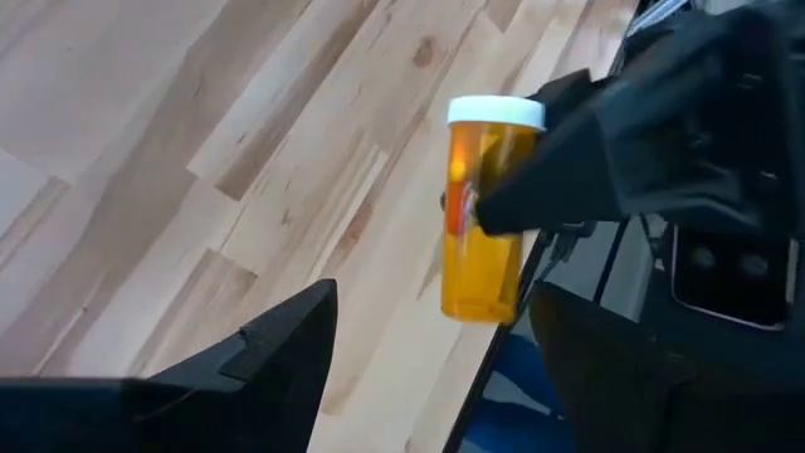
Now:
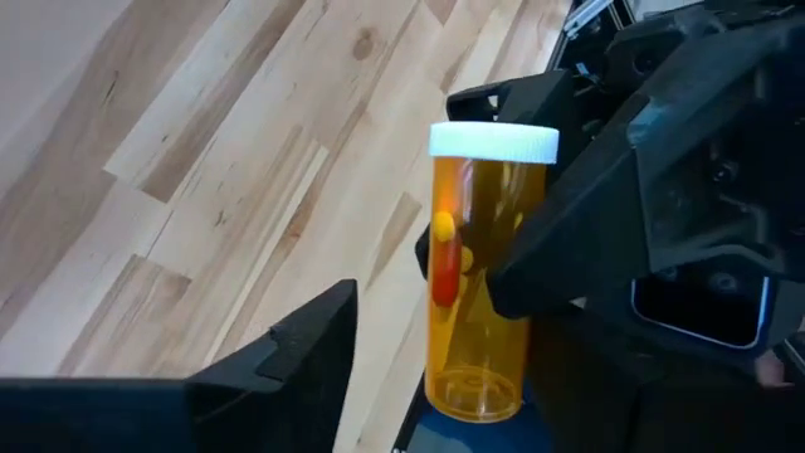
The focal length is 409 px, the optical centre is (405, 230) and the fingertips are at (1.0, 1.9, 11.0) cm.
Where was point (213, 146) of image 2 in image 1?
[283, 148]
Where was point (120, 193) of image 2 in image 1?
[199, 190]
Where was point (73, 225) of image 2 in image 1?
[159, 220]
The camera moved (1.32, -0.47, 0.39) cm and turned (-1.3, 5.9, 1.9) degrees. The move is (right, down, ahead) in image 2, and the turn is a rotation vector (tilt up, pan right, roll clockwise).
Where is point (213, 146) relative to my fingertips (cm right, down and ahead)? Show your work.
Same point in image 1: (283, 148)
Lens distortion: small, but the shift is too small to rely on once the turn is undone
Depth ≈ 31.0 cm
Right of the camera ≈ -14.7 cm
Down from the camera ≈ -6.4 cm
Offset = (right, down, depth) − fingertips = (-14.7, -6.4, 31.0) − (1.0, 1.9, 11.0) = (-15.7, -8.3, 20.0) cm
Would the fingertips close on that exact spot? no
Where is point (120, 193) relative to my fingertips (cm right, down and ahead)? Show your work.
Same point in image 1: (199, 190)
Lens distortion: small, but the shift is too small to rely on once the turn is undone
Depth ≈ 27.2 cm
Right of the camera ≈ -19.2 cm
Down from the camera ≈ -2.5 cm
Offset = (right, down, depth) − fingertips = (-19.2, -2.5, 27.2) − (1.0, 1.9, 11.0) = (-20.2, -4.4, 16.2) cm
Would the fingertips close on that exact spot? no
